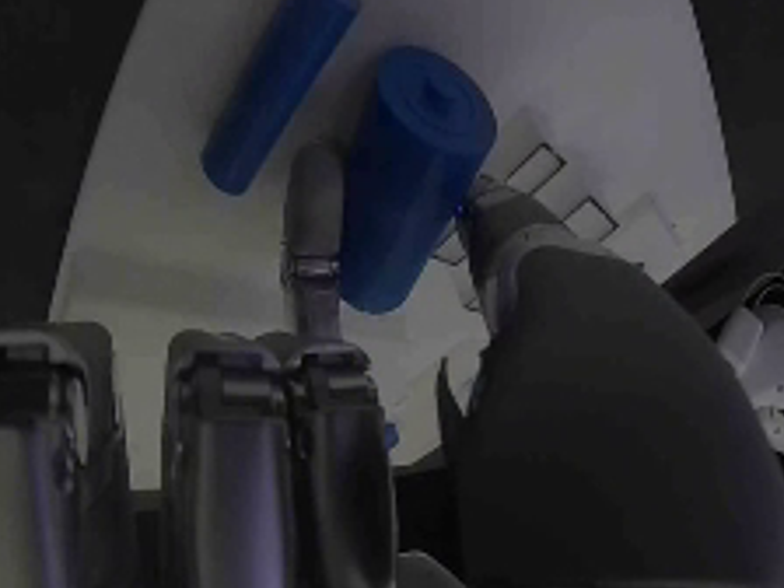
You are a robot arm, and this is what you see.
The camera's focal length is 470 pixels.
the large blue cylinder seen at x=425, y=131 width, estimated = 2.9 centimetres
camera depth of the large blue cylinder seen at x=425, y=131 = 10.7 centimetres
